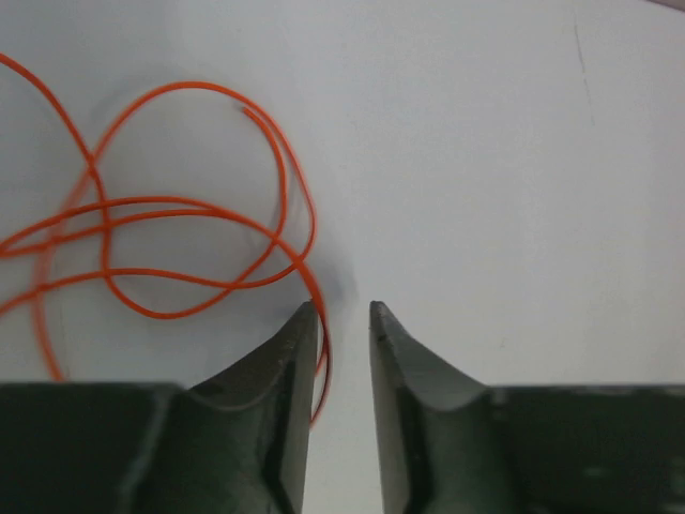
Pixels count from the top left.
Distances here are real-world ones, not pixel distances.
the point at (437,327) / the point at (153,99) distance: 14.1 centimetres.
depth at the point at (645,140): 26.2 centimetres.
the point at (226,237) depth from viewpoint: 13.5 centimetres.
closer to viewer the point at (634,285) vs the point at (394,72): The point at (394,72).
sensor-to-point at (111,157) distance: 11.6 centimetres.
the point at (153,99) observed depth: 12.0 centimetres.
